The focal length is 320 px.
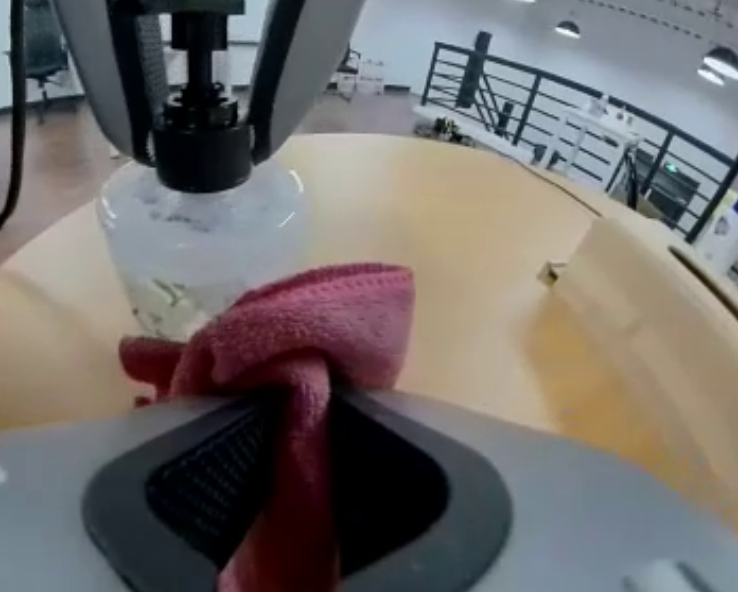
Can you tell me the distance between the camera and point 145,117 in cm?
6.7

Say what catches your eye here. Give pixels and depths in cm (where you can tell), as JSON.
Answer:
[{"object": "red cloth", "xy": [283, 372], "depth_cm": 10.0}, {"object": "clear soap dispenser", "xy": [191, 223]}]

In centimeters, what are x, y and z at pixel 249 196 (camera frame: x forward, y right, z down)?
(9.1, -3.7, -3.1)

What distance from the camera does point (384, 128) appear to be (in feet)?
9.529

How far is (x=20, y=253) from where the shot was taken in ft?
0.537

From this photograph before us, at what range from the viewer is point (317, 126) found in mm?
2618

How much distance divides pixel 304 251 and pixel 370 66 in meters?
4.385

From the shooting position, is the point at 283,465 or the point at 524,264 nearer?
the point at 283,465

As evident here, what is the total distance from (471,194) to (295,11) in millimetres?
380

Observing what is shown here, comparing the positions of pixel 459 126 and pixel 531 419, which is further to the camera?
pixel 459 126

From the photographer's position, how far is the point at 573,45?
3.467 metres

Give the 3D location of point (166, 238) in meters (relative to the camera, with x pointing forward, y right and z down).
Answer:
(0.083, -0.061, -0.015)

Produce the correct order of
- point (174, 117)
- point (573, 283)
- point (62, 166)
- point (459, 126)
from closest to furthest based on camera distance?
point (174, 117)
point (573, 283)
point (62, 166)
point (459, 126)

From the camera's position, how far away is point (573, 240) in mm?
373

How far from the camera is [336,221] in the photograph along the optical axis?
0.960 ft

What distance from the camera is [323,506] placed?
8.8cm

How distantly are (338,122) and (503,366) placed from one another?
10.260 ft

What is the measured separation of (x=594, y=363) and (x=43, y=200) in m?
2.192
